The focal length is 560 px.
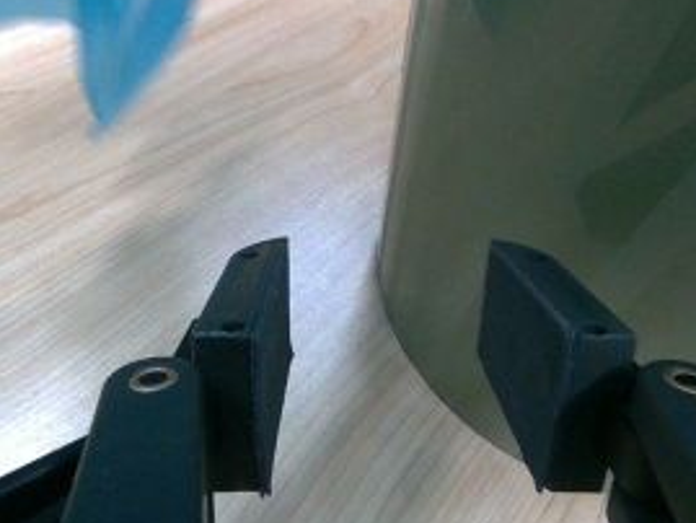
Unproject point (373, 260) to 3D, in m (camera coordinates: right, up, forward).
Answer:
(0.010, 0.000, 0.217)

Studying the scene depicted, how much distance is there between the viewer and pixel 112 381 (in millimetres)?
70

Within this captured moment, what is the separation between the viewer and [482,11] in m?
0.099

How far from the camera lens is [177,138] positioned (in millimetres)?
242

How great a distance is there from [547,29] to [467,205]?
0.045 m

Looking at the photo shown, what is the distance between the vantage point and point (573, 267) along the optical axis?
0.102 m

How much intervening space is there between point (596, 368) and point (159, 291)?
0.516 ft

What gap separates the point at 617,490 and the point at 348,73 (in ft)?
0.812

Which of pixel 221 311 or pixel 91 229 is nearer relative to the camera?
pixel 221 311

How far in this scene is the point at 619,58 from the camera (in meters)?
0.085

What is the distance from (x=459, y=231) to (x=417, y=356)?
64 mm

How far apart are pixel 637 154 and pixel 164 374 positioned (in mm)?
80

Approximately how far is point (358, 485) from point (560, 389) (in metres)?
0.105

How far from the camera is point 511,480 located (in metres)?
0.173

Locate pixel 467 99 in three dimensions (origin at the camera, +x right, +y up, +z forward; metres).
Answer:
(0.024, 0.032, 0.112)

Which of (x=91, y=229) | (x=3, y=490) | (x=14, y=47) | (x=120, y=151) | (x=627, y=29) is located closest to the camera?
(x=3, y=490)

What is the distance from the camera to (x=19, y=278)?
0.191 m

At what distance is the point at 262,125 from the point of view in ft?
0.834

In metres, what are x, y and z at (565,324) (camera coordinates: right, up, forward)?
(0.029, -0.009, 0.076)

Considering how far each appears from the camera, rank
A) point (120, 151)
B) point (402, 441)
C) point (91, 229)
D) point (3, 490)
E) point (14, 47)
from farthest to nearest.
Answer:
point (14, 47)
point (120, 151)
point (91, 229)
point (402, 441)
point (3, 490)

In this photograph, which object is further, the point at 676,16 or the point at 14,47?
the point at 14,47

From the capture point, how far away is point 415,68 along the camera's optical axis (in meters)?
0.130

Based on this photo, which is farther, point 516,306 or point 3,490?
point 516,306
